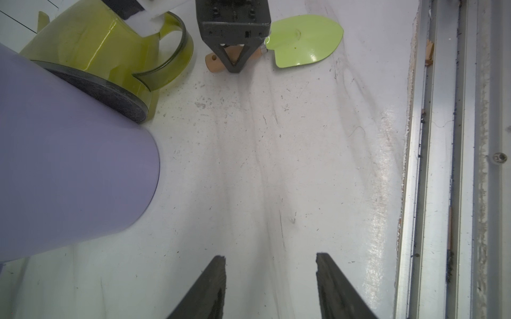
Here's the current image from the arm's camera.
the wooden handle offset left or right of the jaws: left by 6.5 centimetres
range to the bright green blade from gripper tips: 25.0 centimetres
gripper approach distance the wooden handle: 21.3 centimetres
